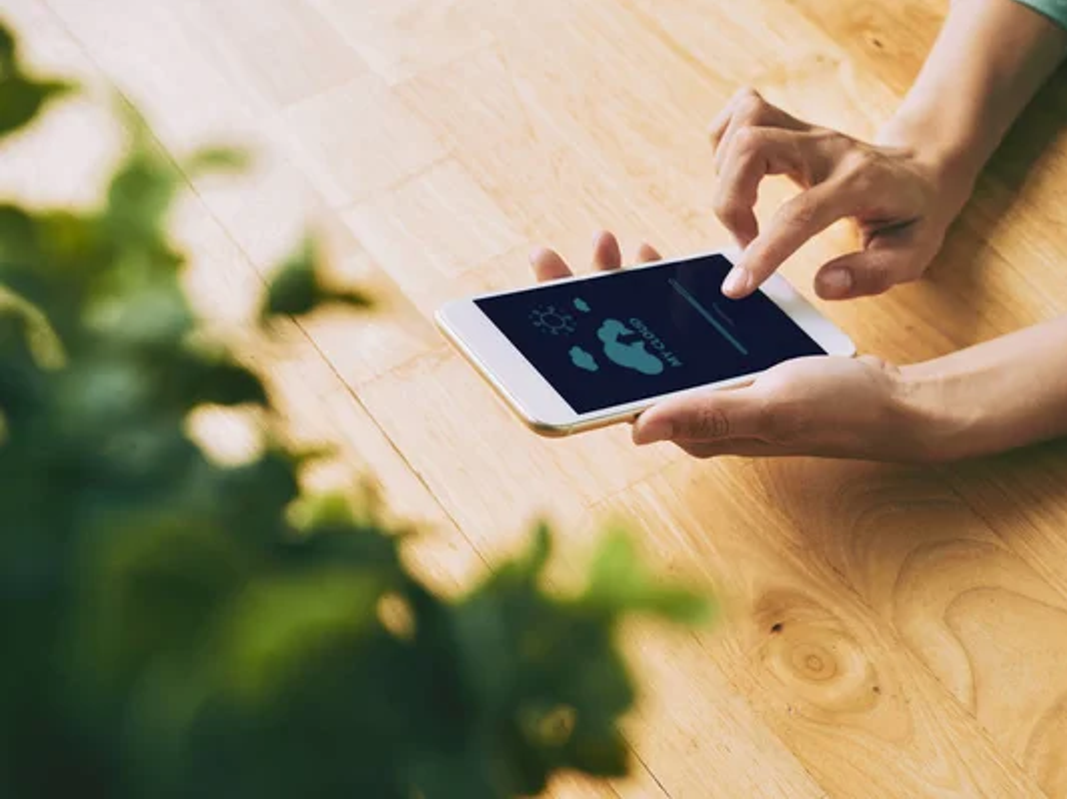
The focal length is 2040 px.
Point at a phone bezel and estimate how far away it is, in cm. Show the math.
Pixel: (551, 401)
Edge pixels: (475, 365), (847, 337)
Apparent size = sqrt((847 - 475)**2 + (365 - 337)**2) = 373 px
Physical size ~ 14.2 cm
Depth = focal length * physical size / apparent size = 2040 * 14.2 / 373 = 77.7 cm
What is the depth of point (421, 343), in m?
0.827
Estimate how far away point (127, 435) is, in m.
0.444
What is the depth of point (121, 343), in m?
0.445
